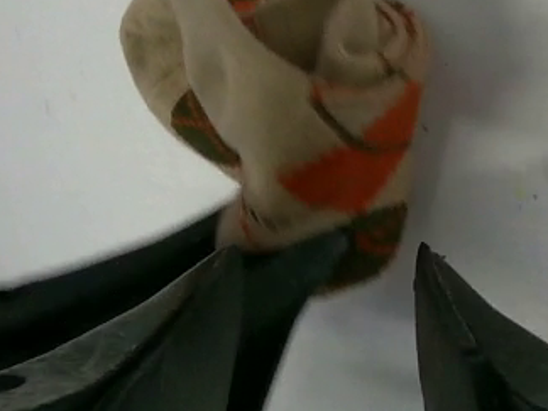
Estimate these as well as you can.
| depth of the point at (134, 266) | 0.174m |
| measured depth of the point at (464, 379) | 0.084m |
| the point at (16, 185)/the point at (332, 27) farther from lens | The point at (16, 185) |
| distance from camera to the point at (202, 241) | 0.177m |
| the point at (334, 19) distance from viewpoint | 0.147m |
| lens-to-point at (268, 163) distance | 0.149m |
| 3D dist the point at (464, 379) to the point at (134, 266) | 0.108m |
